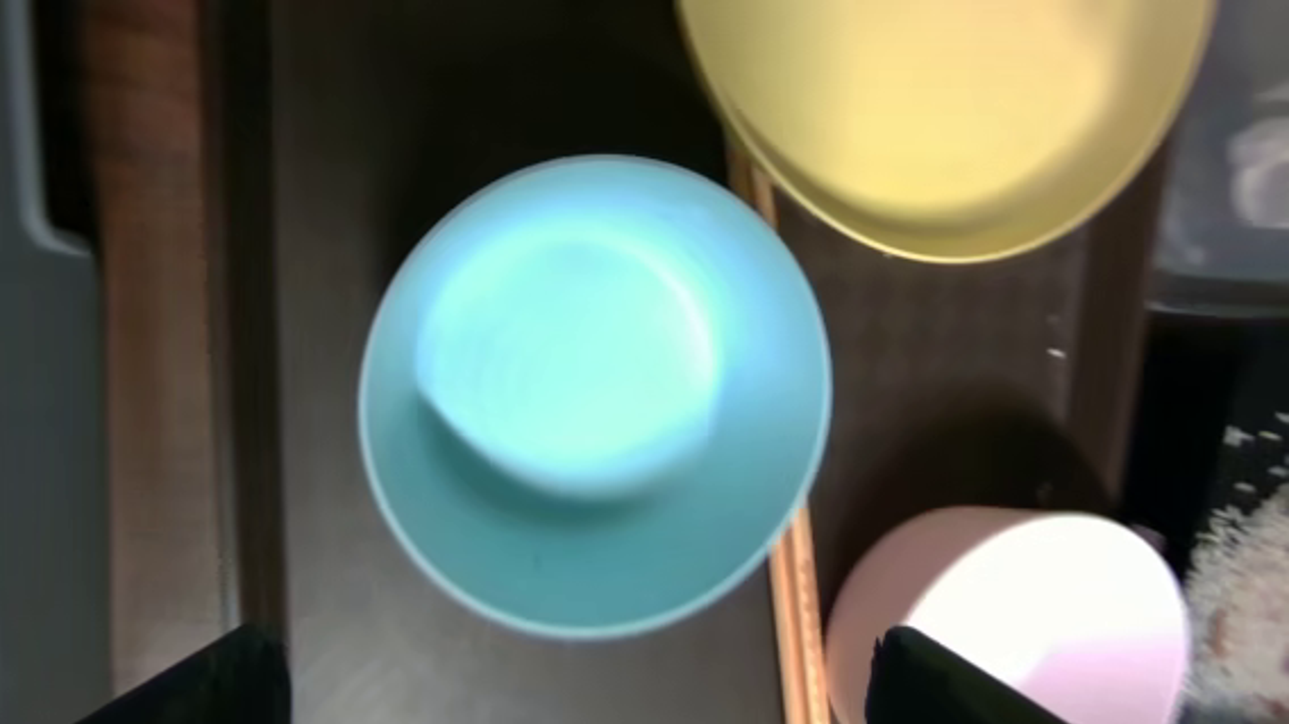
Which half of the photo should I crop off to keep the part of the yellow plate @ [954, 121], left or right? Left.
With sorted(objs, key=lambda o: -o.x), would the yellow plate @ [954, 121] appear after or before a detection at the image's centre column? Before.
